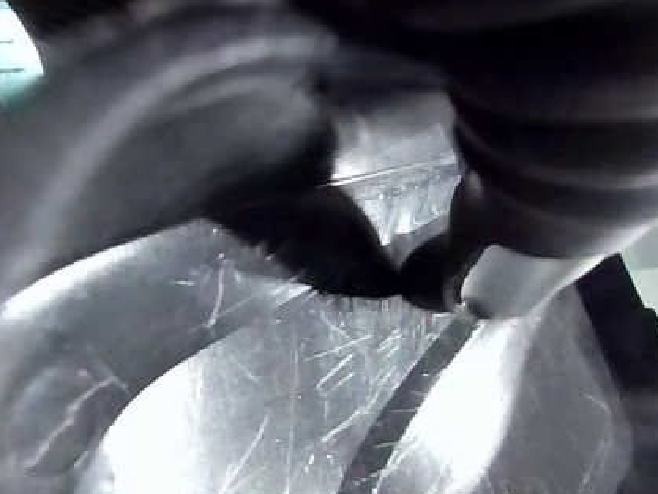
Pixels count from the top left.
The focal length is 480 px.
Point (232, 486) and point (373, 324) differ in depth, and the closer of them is point (232, 486).
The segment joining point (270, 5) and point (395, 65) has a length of 2 centimeters.
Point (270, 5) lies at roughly 6 centimeters from the camera.
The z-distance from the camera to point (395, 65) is 7 centimeters.
